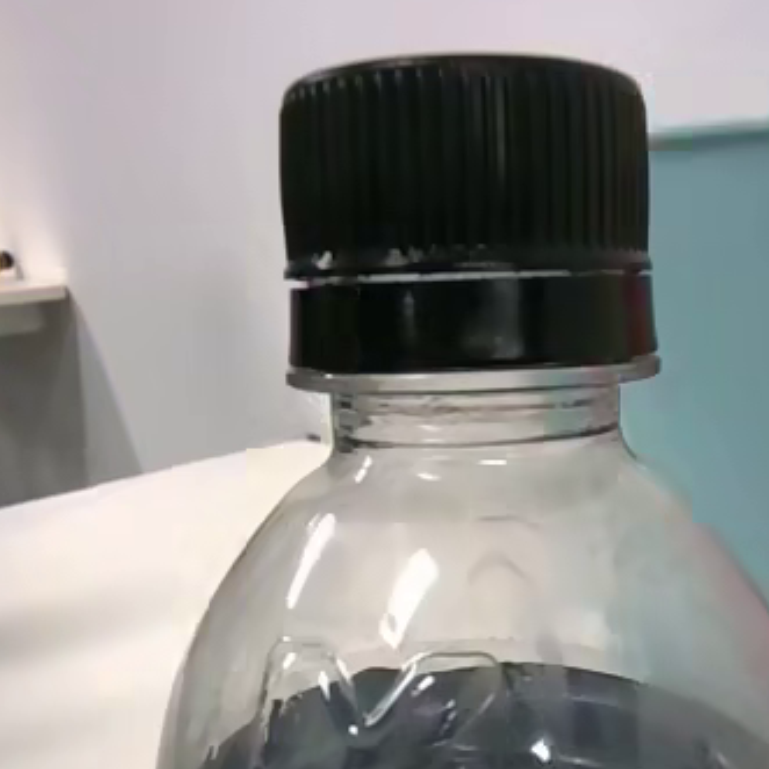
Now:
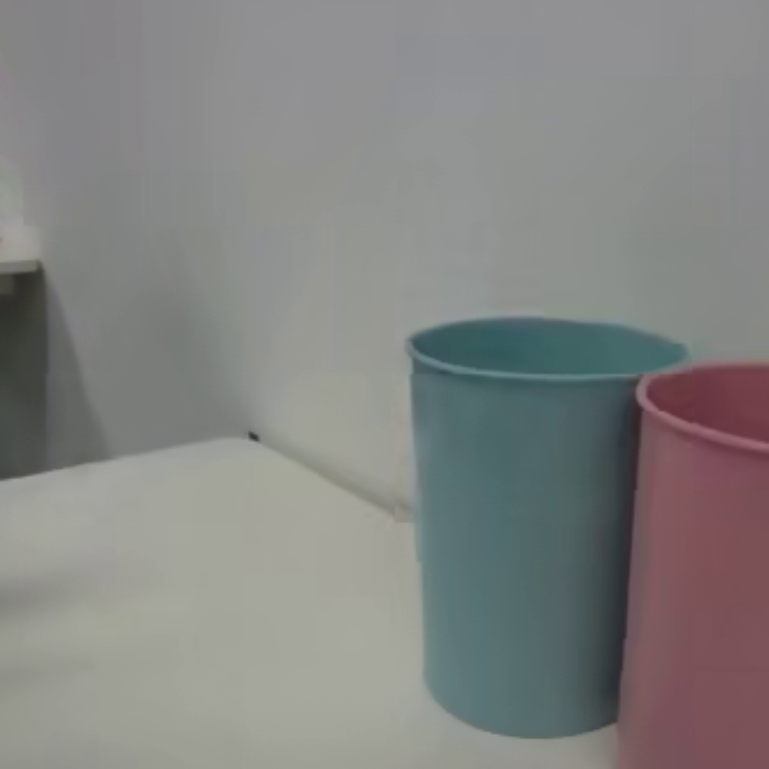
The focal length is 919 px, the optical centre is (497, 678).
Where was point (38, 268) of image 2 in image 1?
[65, 294]
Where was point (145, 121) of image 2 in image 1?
[168, 77]
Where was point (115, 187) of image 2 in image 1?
[139, 171]
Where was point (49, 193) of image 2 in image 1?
[71, 204]
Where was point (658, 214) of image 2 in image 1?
out of view
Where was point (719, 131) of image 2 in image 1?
out of view
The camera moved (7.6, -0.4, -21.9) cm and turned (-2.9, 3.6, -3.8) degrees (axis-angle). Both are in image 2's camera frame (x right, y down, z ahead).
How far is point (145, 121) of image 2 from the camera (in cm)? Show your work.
Match in image 1: (168, 77)
Lens distortion: too large to triangulate
Depth ≈ 104.5 cm
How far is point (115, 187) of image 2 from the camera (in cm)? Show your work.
Match in image 1: (139, 171)
Lens distortion: too large to triangulate
Depth ≈ 116.9 cm
